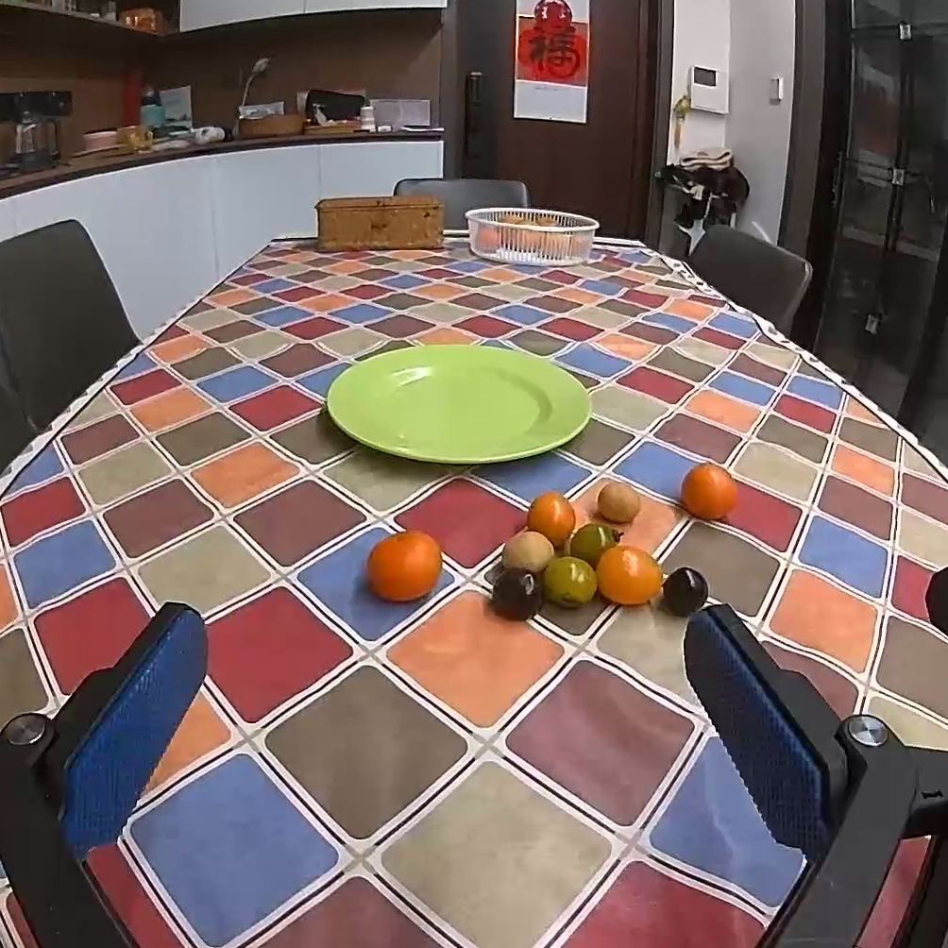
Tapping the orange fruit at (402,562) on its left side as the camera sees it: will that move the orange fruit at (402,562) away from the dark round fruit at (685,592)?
no
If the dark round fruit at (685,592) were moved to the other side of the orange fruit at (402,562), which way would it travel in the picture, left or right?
left
